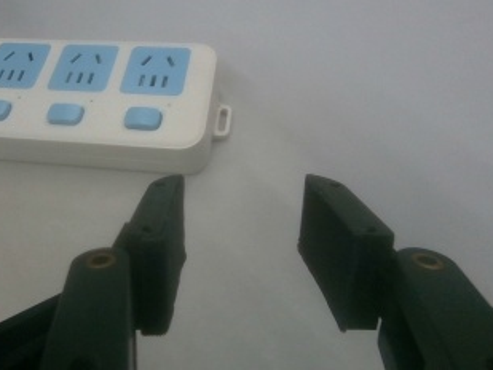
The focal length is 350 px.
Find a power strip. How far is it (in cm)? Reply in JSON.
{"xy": [75, 102], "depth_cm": 18.3}
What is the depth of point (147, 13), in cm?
25.1
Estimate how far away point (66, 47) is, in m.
0.200
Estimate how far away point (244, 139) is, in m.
0.199
